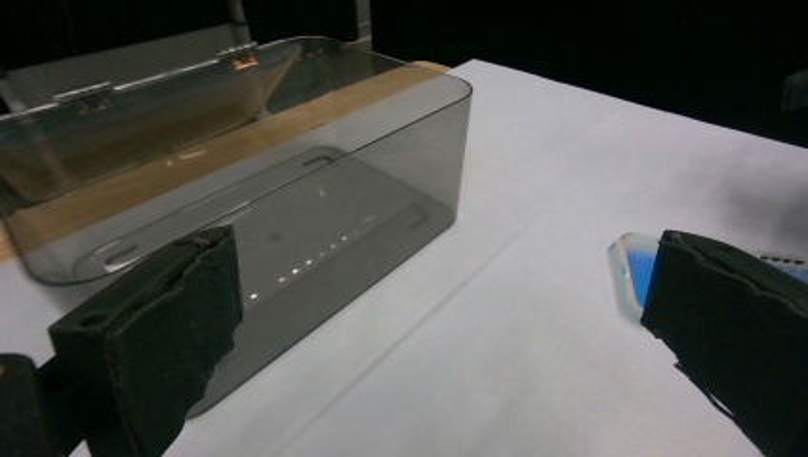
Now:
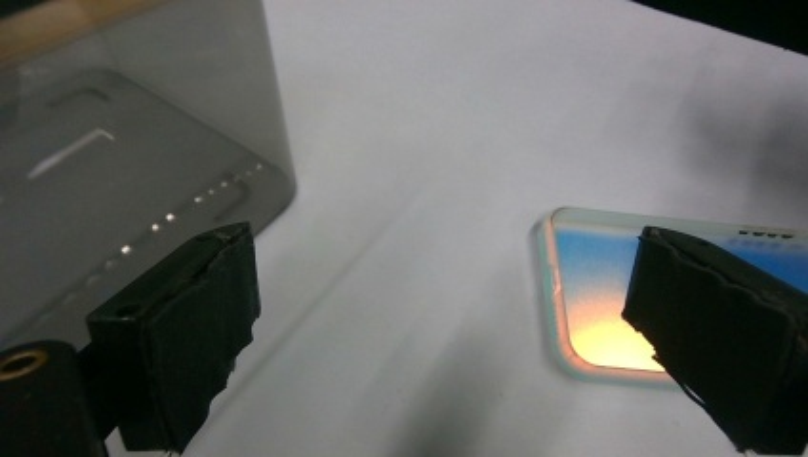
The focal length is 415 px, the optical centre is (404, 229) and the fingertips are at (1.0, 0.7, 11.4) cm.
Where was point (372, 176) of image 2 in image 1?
[502, 213]
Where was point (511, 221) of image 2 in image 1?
[595, 243]
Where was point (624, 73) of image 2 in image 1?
[676, 162]
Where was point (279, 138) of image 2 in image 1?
[453, 188]
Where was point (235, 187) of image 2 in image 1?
[419, 212]
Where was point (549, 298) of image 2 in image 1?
[621, 281]
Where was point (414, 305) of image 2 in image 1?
[533, 282]
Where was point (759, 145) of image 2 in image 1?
[782, 211]
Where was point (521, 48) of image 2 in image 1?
[601, 144]
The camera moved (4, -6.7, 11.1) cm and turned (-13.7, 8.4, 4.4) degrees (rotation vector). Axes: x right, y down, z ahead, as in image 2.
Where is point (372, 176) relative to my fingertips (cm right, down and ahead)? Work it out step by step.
In image 1: (502, 213)
Lens distortion: small
With the camera's turn undone = (502, 213) rotated by (13.7, -8.4, -4.4) degrees = (436, 107)
Parallax in y = 107 - 176 = -69 px
Pixels from centre = 107 - 229 = -122 px
Depth = (focal length × move down - pixels from centre × move ahead) / parallax = (415 × (-6.7) - (-122) × 11.1) / (-69) = (-2780.5 - (-1354.2)) / (-69) = -1426.3 / (-69) = 20.7 cm
Right of the camera = (x - centre x) × depth / focal length = (372 - 404) × 20.7 / 415 = -1.6 cm
Down from the camera = (y - centre y) × depth / focal length = (176 - 229) × 20.7 / 415 = -2.6 cm
From the fingertips = (right, down, depth) - fingertips = (-1.6, -2.6, 20.7) - (1.0, 0.7, 11.4) = (-2.6, -3.3, 9.3) cm
Between the fingers? no
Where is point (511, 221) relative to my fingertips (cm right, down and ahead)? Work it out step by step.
In image 1: (595, 243)
Lens distortion: small
With the camera's turn undone = (595, 243) rotated by (13.7, -8.4, -4.4) degrees = (526, 132)
Parallax in y = 132 - 221 = -89 px
Pixels from centre = 132 - 229 = -97 px
Depth = (focal length × move down - pixels from centre × move ahead) / parallax = (415 × (-6.7) - (-97) × 11.1) / (-89) = (-2780.5 - (-1076.7)) / (-89) = -1703.8 / (-89) = 19.1 cm
Right of the camera = (x - centre x) × depth / focal length = (511 - 404) × 19.1 / 415 = 4.9 cm
Down from the camera = (y - centre y) × depth / focal length = (221 - 229) × 19.1 / 415 = -0.4 cm
From the fingertips = (right, down, depth) - fingertips = (4.9, -0.4, 19.1) - (1.0, 0.7, 11.4) = (3.9, -1.1, 7.7) cm
Between the fingers? no
